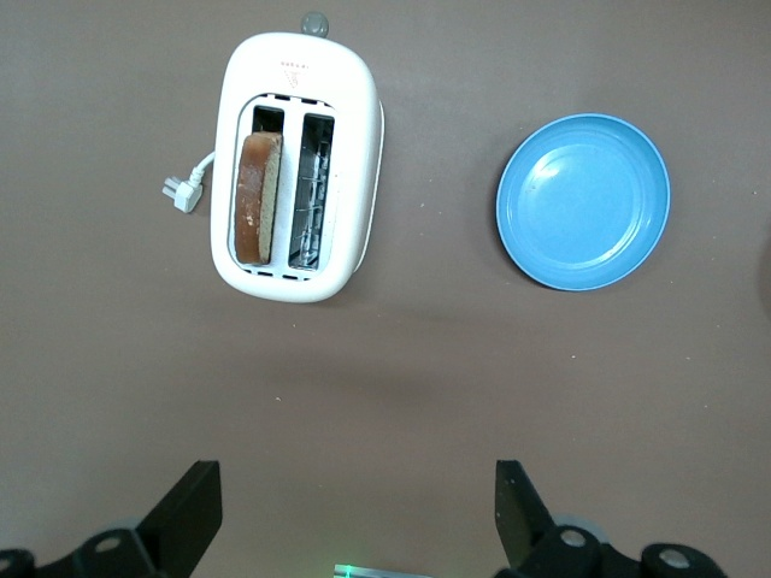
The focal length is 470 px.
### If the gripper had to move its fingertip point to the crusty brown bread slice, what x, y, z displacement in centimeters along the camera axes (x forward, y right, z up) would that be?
17.5, -8.3, 16.3

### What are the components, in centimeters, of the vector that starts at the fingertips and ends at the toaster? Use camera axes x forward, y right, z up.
20.9, -6.0, 22.8

